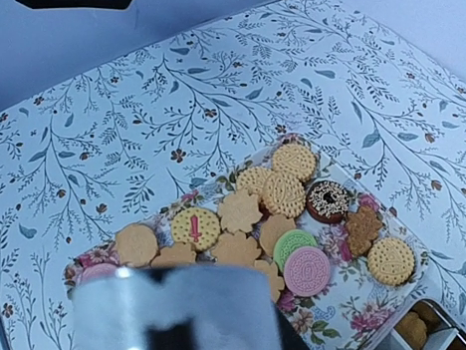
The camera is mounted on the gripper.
Query: Tell me the sideways distance I'd have to cover to line up with the flowered tray at column 336, row 321.
Result: 0.122 meters right.
Query: How far is the golden cookie at column 196, row 224 in front of your fingers, counting only the direction they point?
Result: 0.190 meters.
Query: How far does the arm still need to advance before the fingertips are even with the flowered tray at column 336, row 321?
Result: 0.093 meters.
